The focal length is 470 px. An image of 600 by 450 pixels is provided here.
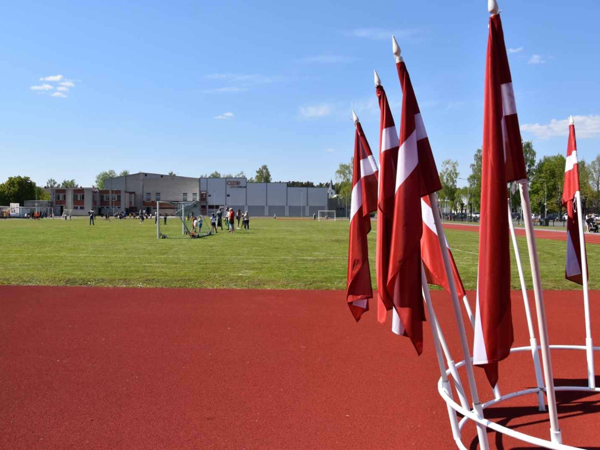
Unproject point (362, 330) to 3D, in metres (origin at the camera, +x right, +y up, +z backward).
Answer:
(0.99, -1.66, -7.47)

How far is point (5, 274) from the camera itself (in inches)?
495

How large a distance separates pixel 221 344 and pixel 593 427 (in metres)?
4.37

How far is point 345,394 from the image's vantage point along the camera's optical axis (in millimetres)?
4919

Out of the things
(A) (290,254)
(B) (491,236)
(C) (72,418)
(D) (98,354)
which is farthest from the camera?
(A) (290,254)

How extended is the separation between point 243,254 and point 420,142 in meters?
16.0

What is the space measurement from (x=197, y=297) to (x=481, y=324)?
25.1 ft

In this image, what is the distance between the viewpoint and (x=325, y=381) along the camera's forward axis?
5.27m

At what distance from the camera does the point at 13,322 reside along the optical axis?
7.59 m

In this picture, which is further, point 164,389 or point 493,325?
point 164,389

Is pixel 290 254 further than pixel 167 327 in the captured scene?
Yes

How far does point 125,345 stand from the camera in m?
6.51

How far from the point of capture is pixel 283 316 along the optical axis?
839 centimetres

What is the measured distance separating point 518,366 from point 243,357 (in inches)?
134

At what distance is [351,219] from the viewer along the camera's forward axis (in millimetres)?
4023

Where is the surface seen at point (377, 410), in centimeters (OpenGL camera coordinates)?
(74, -179, -456)

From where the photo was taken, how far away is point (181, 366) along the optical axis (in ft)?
18.6

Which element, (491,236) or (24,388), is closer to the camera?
(491,236)

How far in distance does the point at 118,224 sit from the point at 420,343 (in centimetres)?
5284

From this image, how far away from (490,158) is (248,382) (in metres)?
3.57

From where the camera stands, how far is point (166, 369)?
219 inches

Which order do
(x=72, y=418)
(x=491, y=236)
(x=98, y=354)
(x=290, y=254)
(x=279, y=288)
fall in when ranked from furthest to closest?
(x=290, y=254) → (x=279, y=288) → (x=98, y=354) → (x=72, y=418) → (x=491, y=236)

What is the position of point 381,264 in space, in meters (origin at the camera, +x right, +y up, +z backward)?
(0.60, -0.29, -3.47)
